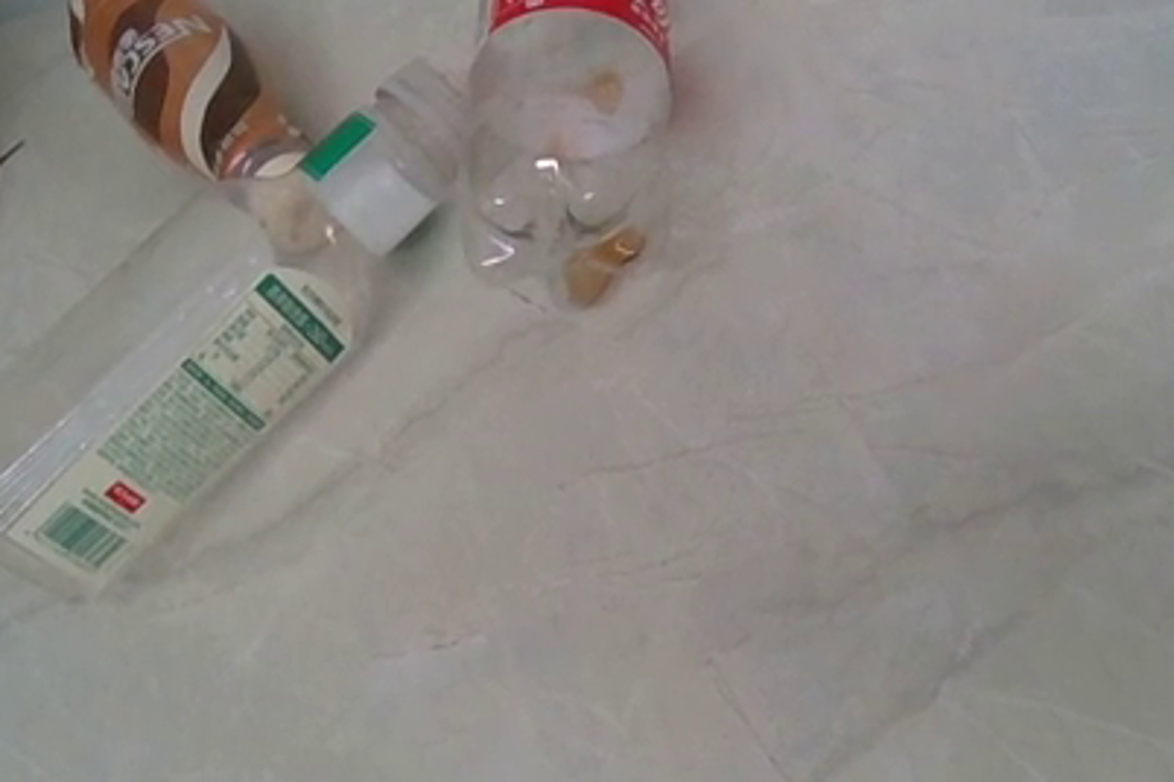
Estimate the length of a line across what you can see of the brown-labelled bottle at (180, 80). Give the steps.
True size: about 5.3 cm
Opposite edges: (131, 124), (234, 33)
Size in pixels = sqrt((234 - 131)^2 + (124 - 33)^2) = 137 px
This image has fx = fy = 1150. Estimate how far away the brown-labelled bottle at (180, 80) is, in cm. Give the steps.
Distance = focal length * true size / size in pixels = 1150 * 5.3 / 137 = 44.5 cm
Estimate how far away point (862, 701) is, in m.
0.263
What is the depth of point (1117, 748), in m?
0.236
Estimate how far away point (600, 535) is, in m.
0.314
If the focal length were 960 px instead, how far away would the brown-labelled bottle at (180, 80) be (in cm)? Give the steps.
Distance = focal length * true size / size in pixels = 960 * 5.3 / 137 = 37.1 cm
